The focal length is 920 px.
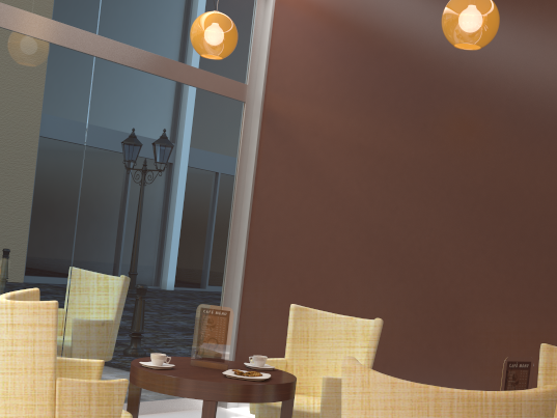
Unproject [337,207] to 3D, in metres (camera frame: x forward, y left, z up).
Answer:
(7.04, -0.45, 0.01)

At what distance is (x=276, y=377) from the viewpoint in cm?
482

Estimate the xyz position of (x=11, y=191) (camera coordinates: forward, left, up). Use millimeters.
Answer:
(5932, 1670, 105)

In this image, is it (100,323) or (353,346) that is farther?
(100,323)

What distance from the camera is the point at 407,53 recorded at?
267 inches

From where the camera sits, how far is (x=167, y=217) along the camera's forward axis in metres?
6.98

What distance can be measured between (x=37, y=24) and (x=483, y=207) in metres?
3.14

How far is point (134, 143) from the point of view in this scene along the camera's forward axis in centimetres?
669

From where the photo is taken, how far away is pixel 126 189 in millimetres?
6654

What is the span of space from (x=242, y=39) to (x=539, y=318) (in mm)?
3308

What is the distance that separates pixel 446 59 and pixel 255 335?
2.64 meters

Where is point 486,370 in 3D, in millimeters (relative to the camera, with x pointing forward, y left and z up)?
(6051, -1400, -1085)

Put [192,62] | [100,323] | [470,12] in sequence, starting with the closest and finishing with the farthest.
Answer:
[470,12], [100,323], [192,62]

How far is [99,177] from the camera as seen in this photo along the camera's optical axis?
21.2 ft

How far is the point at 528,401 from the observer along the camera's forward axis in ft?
9.21

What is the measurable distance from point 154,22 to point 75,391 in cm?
342

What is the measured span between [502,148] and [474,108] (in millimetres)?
378

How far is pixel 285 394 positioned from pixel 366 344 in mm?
950

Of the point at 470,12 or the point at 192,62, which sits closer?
the point at 470,12

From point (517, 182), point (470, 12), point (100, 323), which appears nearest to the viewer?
point (470, 12)

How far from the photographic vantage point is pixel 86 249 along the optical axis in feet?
21.0

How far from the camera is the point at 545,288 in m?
5.82

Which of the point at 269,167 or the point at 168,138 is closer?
the point at 168,138
